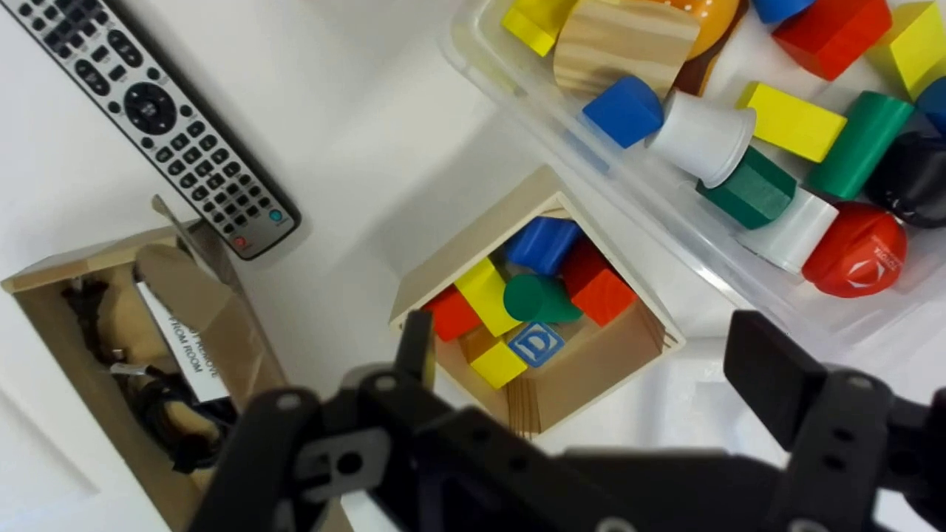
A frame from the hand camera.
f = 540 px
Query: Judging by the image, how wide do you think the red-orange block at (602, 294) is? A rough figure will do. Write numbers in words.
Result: Three centimetres.
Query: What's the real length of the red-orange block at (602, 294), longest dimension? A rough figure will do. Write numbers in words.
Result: Five centimetres.
